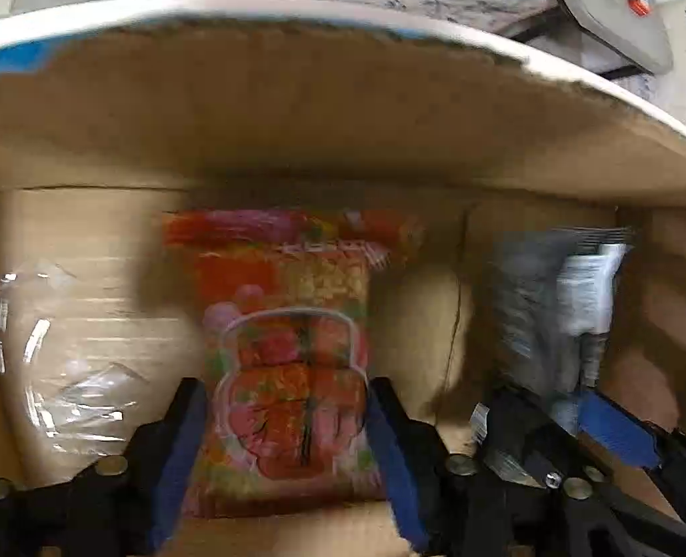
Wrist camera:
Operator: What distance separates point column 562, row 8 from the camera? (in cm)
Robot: Point column 562, row 8 lies at roughly 59.3 cm from the camera.
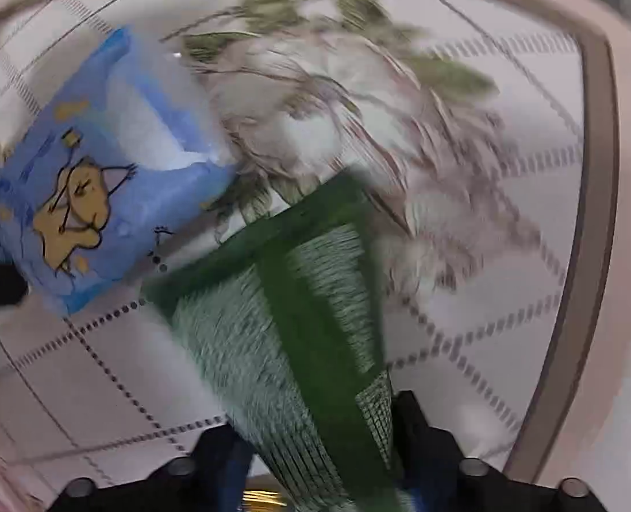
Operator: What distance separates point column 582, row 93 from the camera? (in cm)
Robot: Point column 582, row 93 lies at roughly 12.4 cm from the camera.
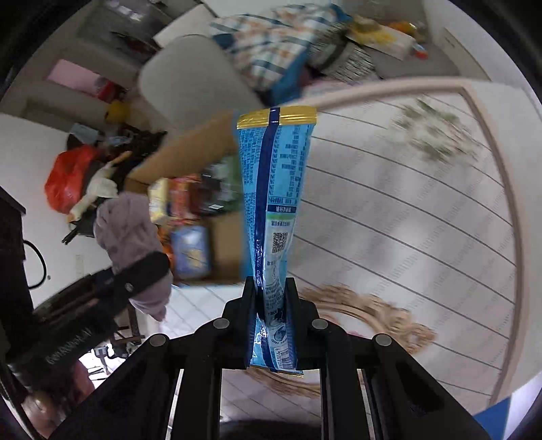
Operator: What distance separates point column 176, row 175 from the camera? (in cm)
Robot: Point column 176, row 175 lies at roughly 44.5 cm from the camera.
